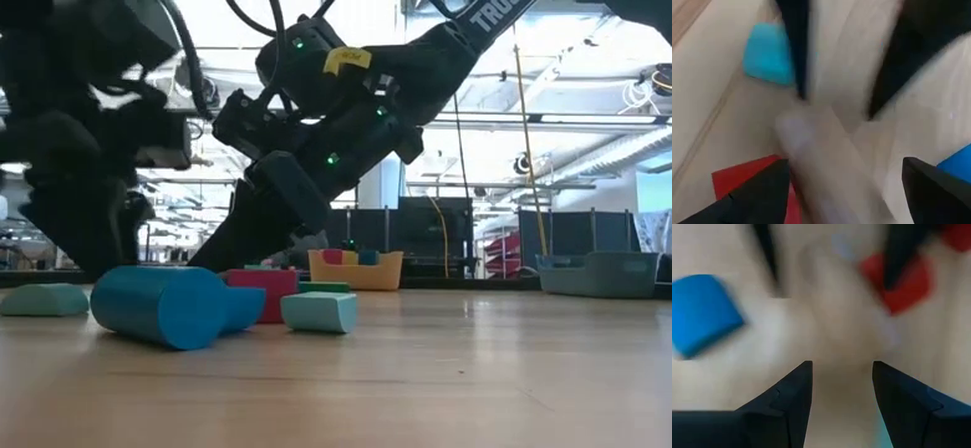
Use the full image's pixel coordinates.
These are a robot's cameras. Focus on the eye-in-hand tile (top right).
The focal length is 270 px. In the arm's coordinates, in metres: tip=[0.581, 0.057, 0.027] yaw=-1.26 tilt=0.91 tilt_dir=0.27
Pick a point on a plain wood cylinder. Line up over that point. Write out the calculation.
Plain wood cylinder: at (824, 177)
Where the gripper would land: (841, 171)
Error right in the image ~ -0.007 m
Error up in the image ~ -0.002 m
Image right, in the arm's axes = (cos(yaw), sin(yaw)) = (cos(-1.26), sin(-1.26)) = (0.306, -0.952)
Image up, in the arm's axes = (-sin(yaw), cos(yaw)) = (0.952, 0.306)
Move = error right * image right + error up * image up = -0.007 * (0.306, -0.952) + (-0.002) * (0.952, 0.306) = (-0.004, 0.006) m
Goal = tip + move = (0.581, 0.057) + (-0.004, 0.006) = (0.577, 0.063) m
Distance to move = sqrt((-0.004)**2 + 0.006**2) = 0.007 m
Already lined up (within 0.02 m)? 0.007 < 0.02, so yes
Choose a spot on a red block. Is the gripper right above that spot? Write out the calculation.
Red block: at (733, 178)
Where the gripper would land: (841, 171)
Error right in the image ~ -0.044 m
Error up in the image ~ -0.002 m
Image right, in the arm's axes = (cos(yaw), sin(yaw)) = (cos(-1.26), sin(-1.26)) = (0.306, -0.952)
Image up, in the arm's axes = (-sin(yaw), cos(yaw)) = (0.952, 0.306)
Move = error right * image right + error up * image up = -0.044 * (0.306, -0.952) + (-0.002) * (0.952, 0.306) = (-0.015, 0.041) m
Goal = tip + move = (0.581, 0.057) + (-0.015, 0.041) = (0.566, 0.098) m
Distance to move = sqrt((-0.015)**2 + 0.041**2) = 0.044 m
Lined up (within 0.02 m)? 0.044 >= 0.02, so no
